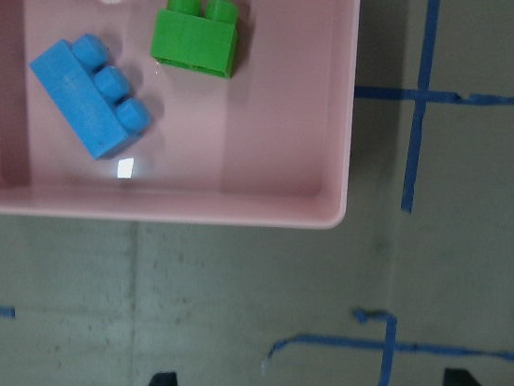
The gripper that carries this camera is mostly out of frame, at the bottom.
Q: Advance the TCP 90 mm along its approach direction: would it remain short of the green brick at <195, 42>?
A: yes
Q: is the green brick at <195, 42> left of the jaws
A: yes
